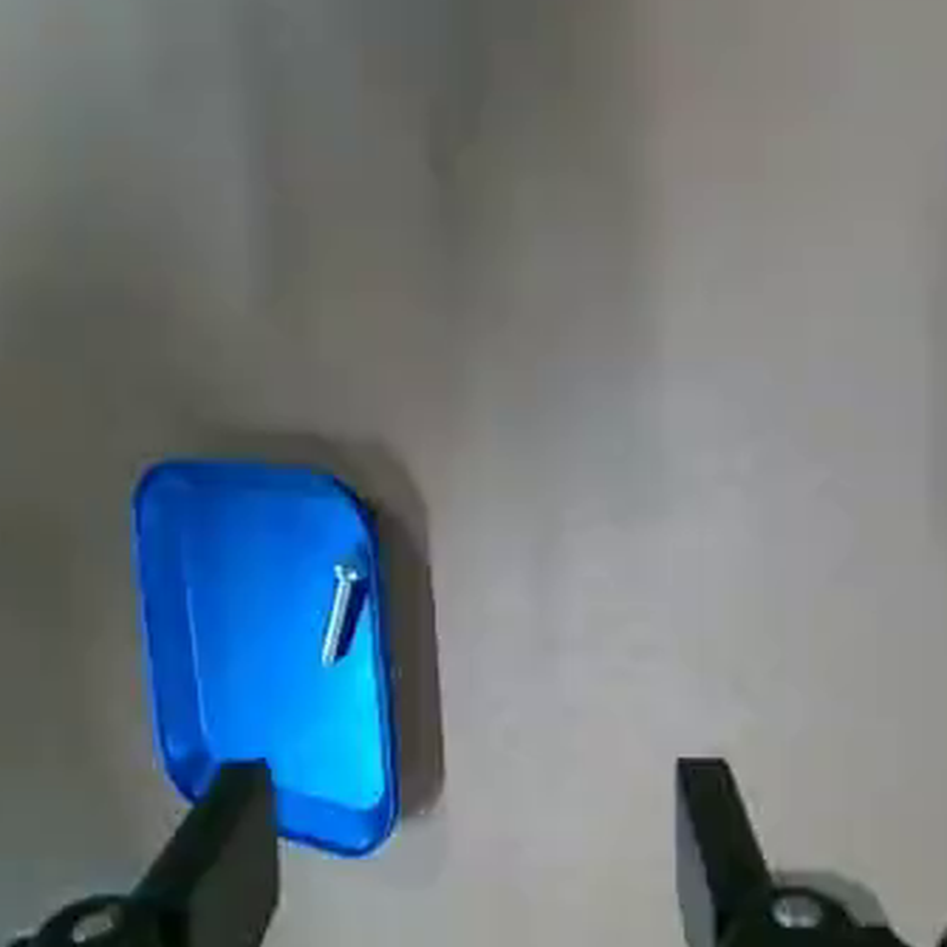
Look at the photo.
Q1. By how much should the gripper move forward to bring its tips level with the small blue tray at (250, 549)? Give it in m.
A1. 0.155 metres

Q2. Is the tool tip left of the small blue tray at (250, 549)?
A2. no

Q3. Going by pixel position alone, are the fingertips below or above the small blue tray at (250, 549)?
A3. below

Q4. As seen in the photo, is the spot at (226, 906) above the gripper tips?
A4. no

